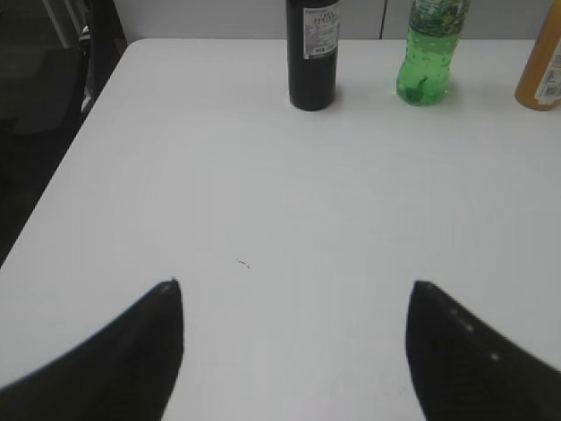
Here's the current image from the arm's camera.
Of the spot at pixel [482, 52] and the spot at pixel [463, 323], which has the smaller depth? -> spot at pixel [463, 323]
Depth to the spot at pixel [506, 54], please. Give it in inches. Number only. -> 24.1
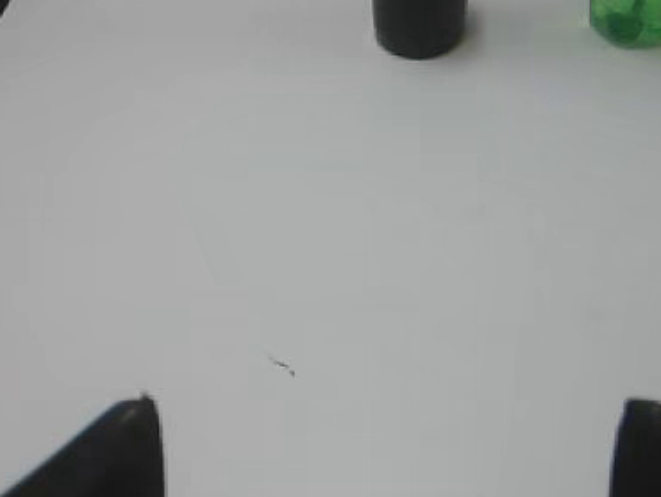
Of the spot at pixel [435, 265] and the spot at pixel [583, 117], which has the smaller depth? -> spot at pixel [435, 265]
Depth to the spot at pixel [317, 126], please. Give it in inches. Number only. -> 19.9
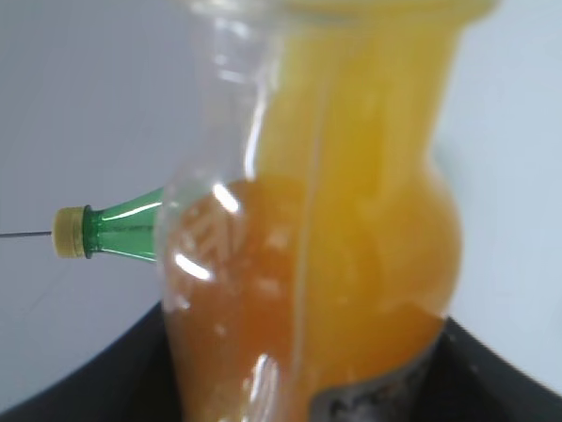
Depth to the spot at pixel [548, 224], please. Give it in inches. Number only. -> 8.5
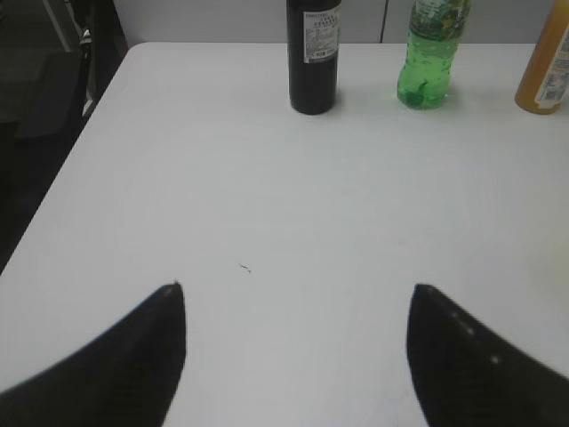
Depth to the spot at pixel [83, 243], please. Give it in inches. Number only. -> 16.3
